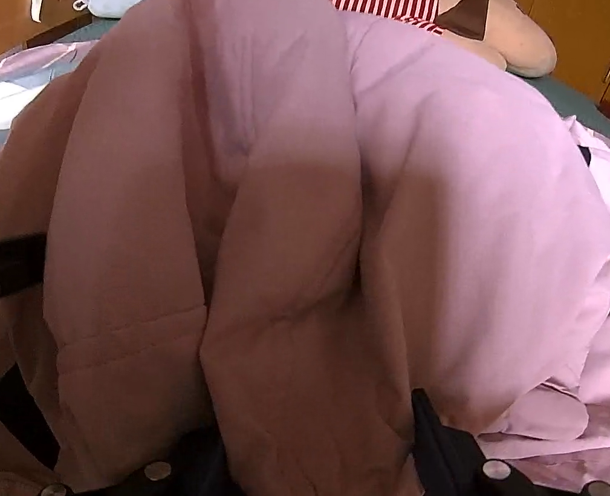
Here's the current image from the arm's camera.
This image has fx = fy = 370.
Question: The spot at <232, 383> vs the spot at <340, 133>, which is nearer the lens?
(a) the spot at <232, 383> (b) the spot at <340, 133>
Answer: a

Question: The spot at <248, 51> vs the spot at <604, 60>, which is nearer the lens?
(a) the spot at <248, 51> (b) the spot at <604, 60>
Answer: a

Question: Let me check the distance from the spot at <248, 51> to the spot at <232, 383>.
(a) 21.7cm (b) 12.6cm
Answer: b

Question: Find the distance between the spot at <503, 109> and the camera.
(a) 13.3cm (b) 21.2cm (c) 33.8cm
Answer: a

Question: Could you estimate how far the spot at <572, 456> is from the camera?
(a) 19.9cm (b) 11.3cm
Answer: b

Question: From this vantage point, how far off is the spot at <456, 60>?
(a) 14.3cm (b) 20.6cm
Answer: a

